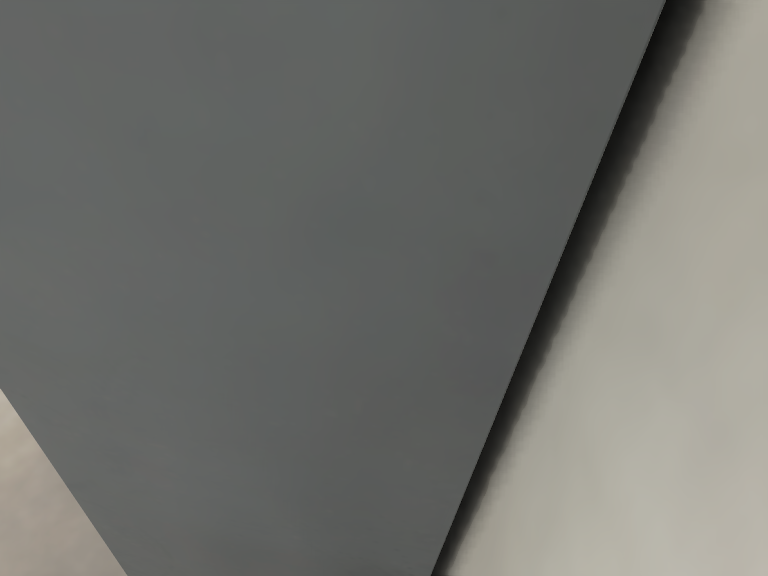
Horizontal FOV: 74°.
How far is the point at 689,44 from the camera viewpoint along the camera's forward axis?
211 millimetres

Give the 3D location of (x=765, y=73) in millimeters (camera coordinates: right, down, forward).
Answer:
(116, -65, 157)

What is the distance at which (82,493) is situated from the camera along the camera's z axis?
622 mm

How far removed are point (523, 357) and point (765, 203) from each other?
10.67 inches

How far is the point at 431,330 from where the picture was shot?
0.345 meters

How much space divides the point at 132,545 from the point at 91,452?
255mm

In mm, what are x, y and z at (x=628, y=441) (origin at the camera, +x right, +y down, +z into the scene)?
(98, 61, 205)

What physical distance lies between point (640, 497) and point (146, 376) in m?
0.384

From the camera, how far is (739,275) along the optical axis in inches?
6.01

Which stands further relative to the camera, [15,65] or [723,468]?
[15,65]

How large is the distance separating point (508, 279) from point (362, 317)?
10.1 cm

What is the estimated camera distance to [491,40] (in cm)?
22.2

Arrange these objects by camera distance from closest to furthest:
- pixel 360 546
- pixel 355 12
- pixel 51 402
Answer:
pixel 355 12
pixel 51 402
pixel 360 546

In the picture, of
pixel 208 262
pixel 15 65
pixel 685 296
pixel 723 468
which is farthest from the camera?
pixel 208 262

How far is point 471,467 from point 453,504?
72 mm

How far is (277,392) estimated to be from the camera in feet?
1.378

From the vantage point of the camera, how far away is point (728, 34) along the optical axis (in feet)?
0.597

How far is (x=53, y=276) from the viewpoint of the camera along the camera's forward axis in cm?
36.9

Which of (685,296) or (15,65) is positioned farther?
(15,65)

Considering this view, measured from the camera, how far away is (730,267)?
15.8 centimetres

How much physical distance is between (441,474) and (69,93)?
0.398 meters

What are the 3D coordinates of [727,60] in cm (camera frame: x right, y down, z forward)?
(12.0, -8.0, 18.0)
